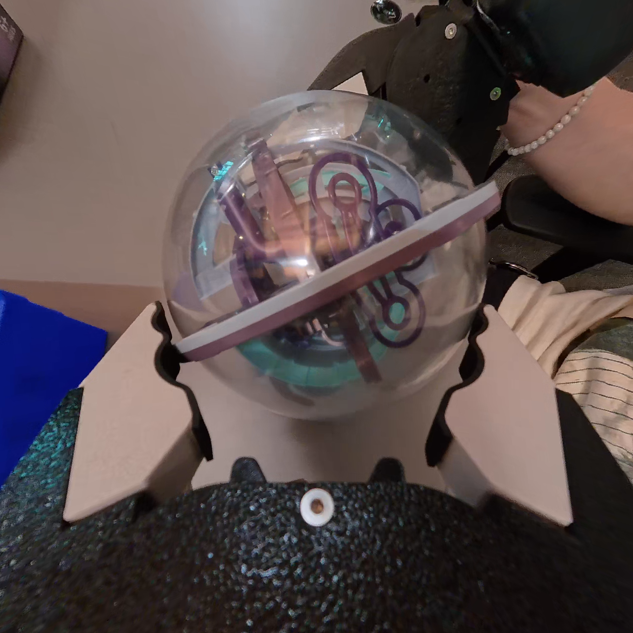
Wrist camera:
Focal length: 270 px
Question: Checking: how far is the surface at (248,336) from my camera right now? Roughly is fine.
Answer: Its depth is about 3 inches.

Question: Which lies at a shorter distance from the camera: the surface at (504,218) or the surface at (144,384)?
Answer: That would be the surface at (144,384).

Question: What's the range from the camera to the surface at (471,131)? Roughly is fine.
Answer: Close to 6 inches.

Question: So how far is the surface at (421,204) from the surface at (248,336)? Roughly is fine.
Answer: Looks like 3 inches.

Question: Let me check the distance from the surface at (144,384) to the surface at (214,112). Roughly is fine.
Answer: That's roughly 11 inches.

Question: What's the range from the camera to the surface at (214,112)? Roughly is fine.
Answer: Maybe 11 inches.

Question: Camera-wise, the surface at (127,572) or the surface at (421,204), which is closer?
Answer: the surface at (127,572)

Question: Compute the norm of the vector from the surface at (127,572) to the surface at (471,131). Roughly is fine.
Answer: ~9 inches

